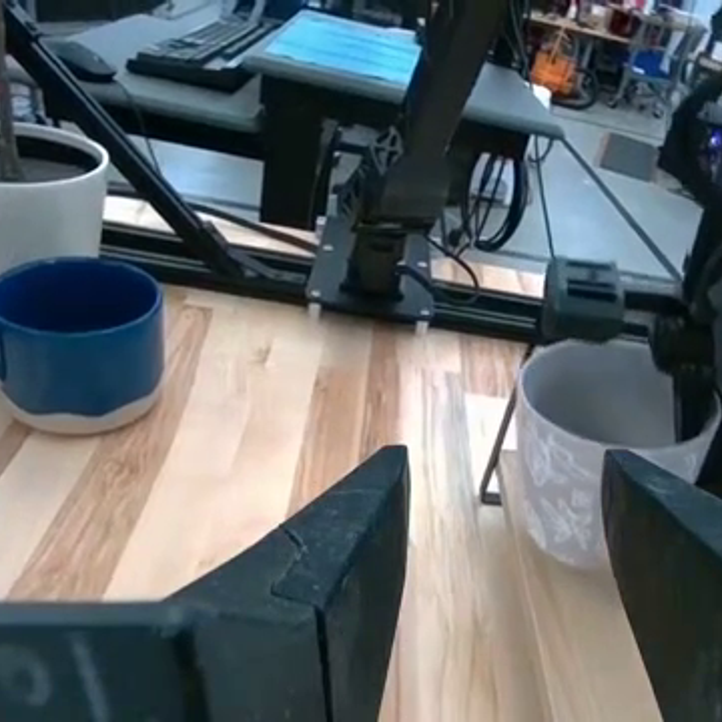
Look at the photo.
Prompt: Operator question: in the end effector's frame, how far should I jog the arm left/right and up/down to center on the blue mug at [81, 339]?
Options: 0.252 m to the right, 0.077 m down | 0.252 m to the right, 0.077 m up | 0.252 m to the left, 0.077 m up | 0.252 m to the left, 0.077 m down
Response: 0.252 m to the left, 0.077 m down

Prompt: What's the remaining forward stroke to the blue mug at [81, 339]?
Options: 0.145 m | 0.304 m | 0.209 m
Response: 0.304 m

